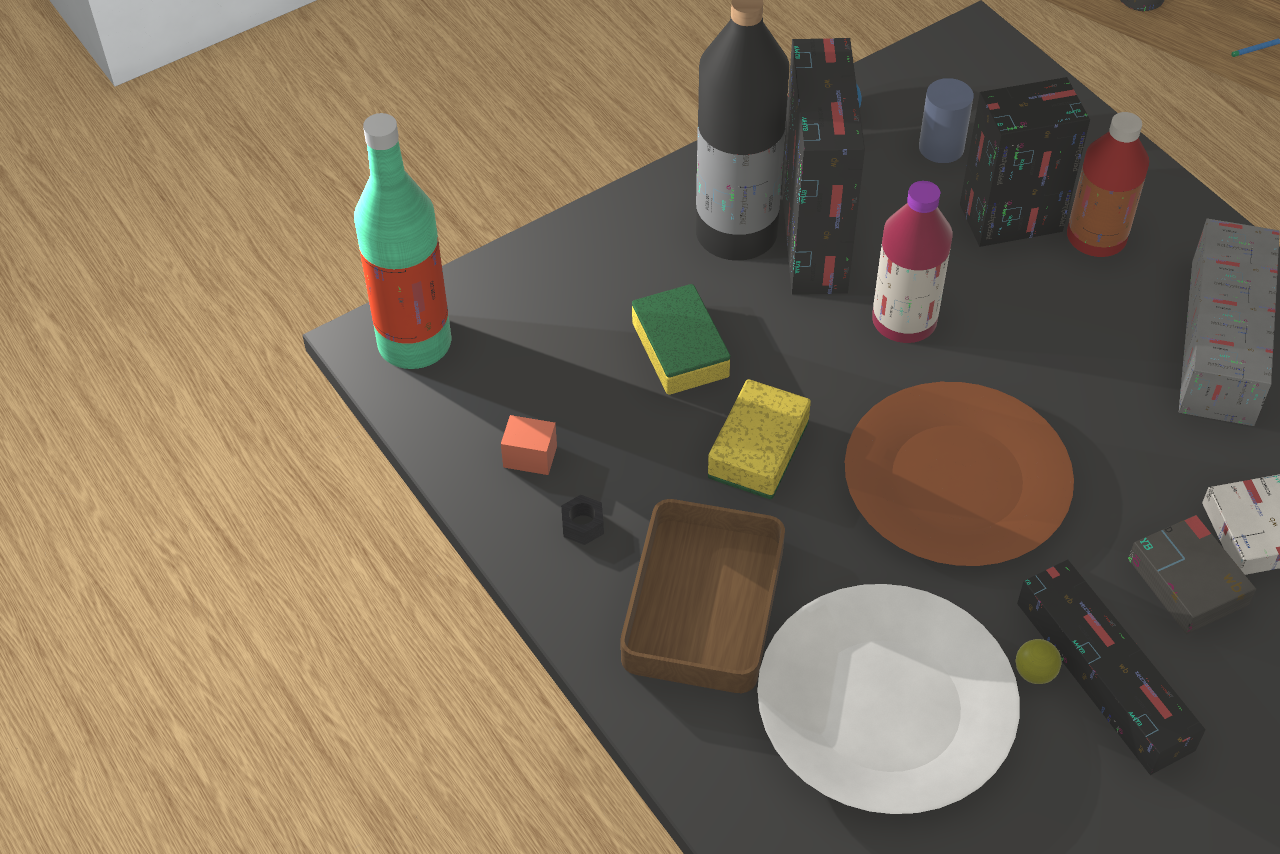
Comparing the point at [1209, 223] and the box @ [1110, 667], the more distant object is the point at [1209, 223].
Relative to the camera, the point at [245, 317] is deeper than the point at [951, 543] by 3.6 ft.
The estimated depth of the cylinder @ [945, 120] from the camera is 6.7 ft.
